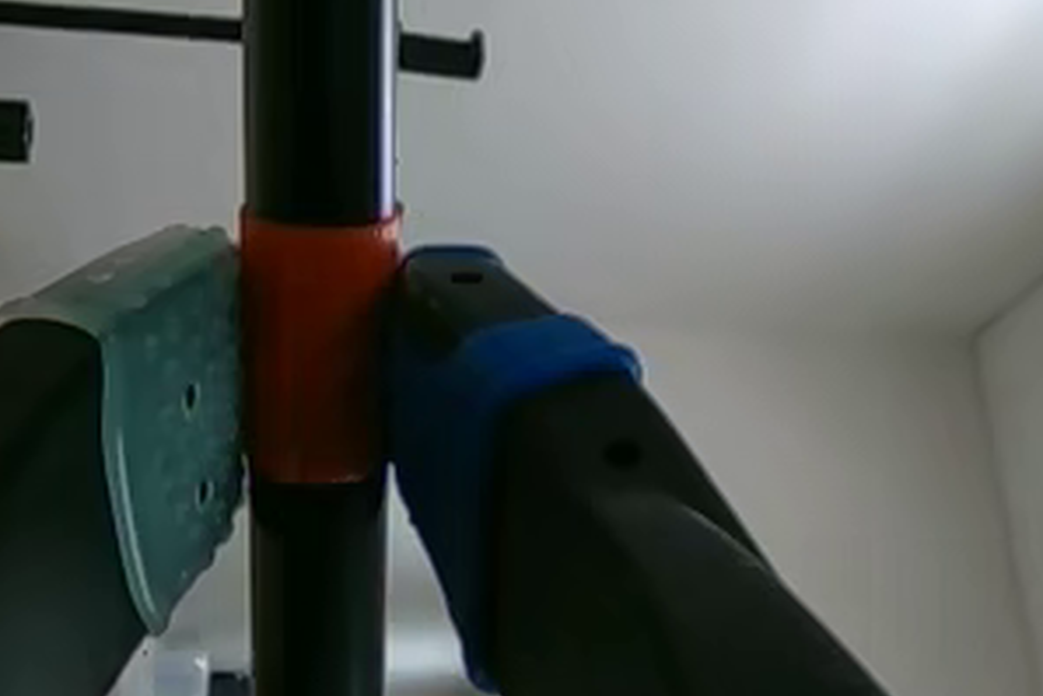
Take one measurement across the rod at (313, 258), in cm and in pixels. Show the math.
Physical size ≈ 1.3 cm
Edge pixels: (243, 258), (393, 258)
Apparent size = 393 − 243 = 150 px
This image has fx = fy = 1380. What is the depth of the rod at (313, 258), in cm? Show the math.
Depth = focal length × physical size ÷ apparent size = 1380 × 1.3 ÷ 150 = 12.0 cm
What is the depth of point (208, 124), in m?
2.075
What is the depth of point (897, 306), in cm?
257.5
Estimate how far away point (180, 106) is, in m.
2.036
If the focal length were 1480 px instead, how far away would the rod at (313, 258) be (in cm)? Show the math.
Depth = focal length × physical size ÷ apparent size = 1480 × 1.3 ÷ 150 = 12.8 cm
